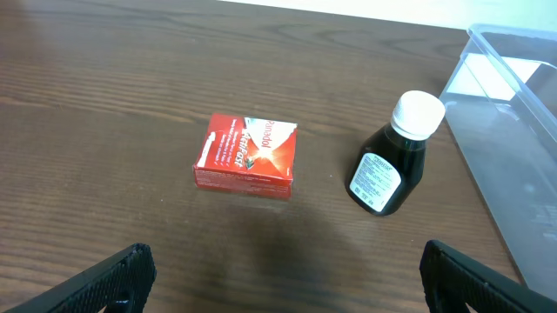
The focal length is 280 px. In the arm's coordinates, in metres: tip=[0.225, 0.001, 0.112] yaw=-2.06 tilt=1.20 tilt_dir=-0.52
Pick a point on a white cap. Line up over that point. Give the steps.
White cap: at (419, 113)
Spot straight below the gripper: below the image
Offset right in the image ≈ 0.092 m
Offset up in the image ≈ 0.106 m
Image right, in the arm's axes = (cos(yaw), sin(yaw)) = (cos(-2.06), sin(-2.06)) = (-0.470, -0.883)
Image up, in the arm's axes = (-sin(yaw), cos(yaw)) = (0.883, -0.470)
Move = offset right * image right + offset up * image up = 0.092 * (-0.470, -0.883) + 0.106 * (0.883, -0.470) = (0.050, -0.131) m
Target = tip + move = (0.225, 0.001) + (0.050, -0.131) = (0.275, -0.130) m
Distance to move = sqrt(0.050^2 + (-0.131)^2) = 0.140 m
Lined up before the move (within 0.02 m)? 0.140 >= 0.02, so no
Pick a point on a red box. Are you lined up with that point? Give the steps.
Red box: at (244, 164)
Spot straight below the gripper: below the image
Offset right in the image ≈ -0.020 m
Offset up in the image ≈ 0.119 m
Image right, in the arm's axes = (cos(yaw), sin(yaw)) = (cos(-2.06), sin(-2.06)) = (-0.470, -0.883)
Image up, in the arm's axes = (-sin(yaw), cos(yaw)) = (0.883, -0.470)
Move = offset right * image right + offset up * image up = -0.020 * (-0.470, -0.883) + 0.119 * (0.883, -0.470) = (0.114, -0.038) m
Target = tip + move = (0.225, 0.001) + (0.114, -0.038) = (0.339, -0.037) m
Distance to move = sqrt(0.114^2 + (-0.038)^2) = 0.120 m
Lined up (within 0.02 m)? 0.120 >= 0.02, so no
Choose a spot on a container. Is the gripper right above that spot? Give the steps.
Container: at (498, 96)
Spot straight below the gripper: below the image
Offset right in the image ≈ 0.224 m
Offset up in the image ≈ 0.198 m
Image right, in the arm's axes = (cos(yaw), sin(yaw)) = (cos(-2.06), sin(-2.06)) = (-0.470, -0.883)
Image up, in the arm's axes = (-sin(yaw), cos(yaw)) = (0.883, -0.470)
Move = offset right * image right + offset up * image up = 0.224 * (-0.470, -0.883) + 0.198 * (0.883, -0.470) = (0.070, -0.291) m
Target = tip + move = (0.225, 0.001) + (0.070, -0.291) = (0.295, -0.290) m
Distance to move = sqrt(0.070^2 + (-0.291)^2) = 0.299 m
Lined up (within 0.02 m)? 0.299 >= 0.02, so no
